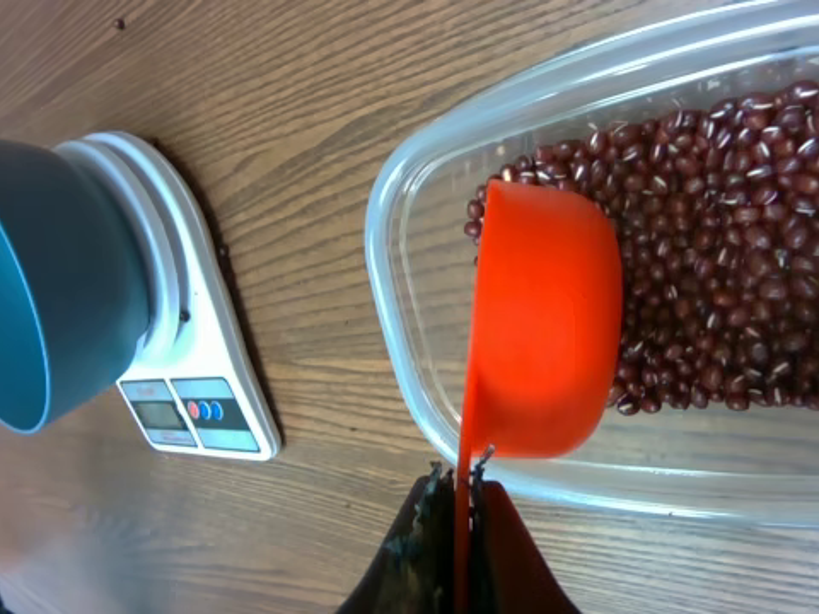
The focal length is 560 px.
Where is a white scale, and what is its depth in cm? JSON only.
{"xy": [191, 391], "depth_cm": 36.0}
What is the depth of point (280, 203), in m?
0.30
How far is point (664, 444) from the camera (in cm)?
22.1
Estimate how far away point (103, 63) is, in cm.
34.9
